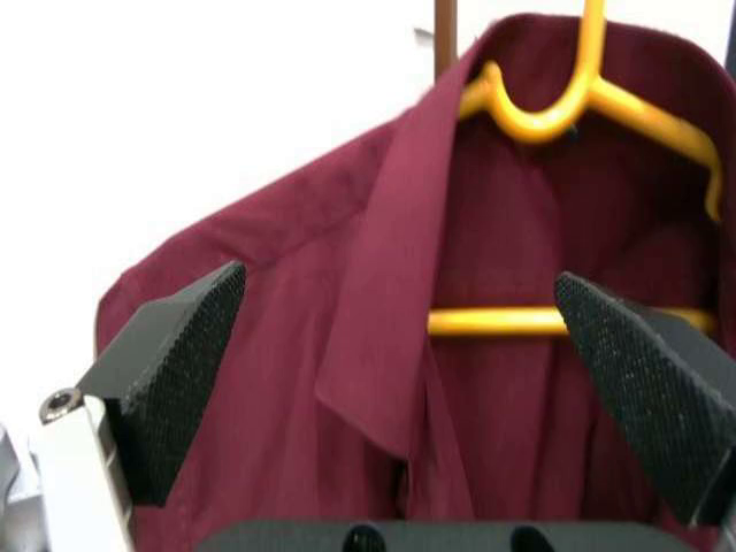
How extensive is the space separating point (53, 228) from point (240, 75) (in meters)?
0.26

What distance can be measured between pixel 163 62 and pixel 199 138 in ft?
0.24

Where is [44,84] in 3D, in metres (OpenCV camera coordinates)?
(-0.317, -0.144, 0.367)

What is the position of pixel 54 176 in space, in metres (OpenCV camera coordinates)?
(-0.318, -0.078, 0.379)

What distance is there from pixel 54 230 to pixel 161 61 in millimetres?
182

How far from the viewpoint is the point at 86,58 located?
387mm

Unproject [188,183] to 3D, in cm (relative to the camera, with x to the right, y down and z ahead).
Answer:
(-22.3, -9.0, 47.1)

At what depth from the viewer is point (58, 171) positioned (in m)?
0.38

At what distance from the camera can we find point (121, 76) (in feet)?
1.34

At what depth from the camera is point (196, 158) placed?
47.4 centimetres

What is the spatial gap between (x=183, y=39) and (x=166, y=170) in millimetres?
121

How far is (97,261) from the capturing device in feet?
1.37

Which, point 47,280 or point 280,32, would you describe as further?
point 280,32

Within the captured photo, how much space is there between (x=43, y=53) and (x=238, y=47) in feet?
0.69

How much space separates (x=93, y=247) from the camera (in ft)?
1.35

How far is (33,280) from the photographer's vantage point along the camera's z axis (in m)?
0.39

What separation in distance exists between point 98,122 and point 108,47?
0.203 feet

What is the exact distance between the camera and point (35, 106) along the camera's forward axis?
363 mm

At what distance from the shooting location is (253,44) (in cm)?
51.4

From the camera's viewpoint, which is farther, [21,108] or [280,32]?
[280,32]
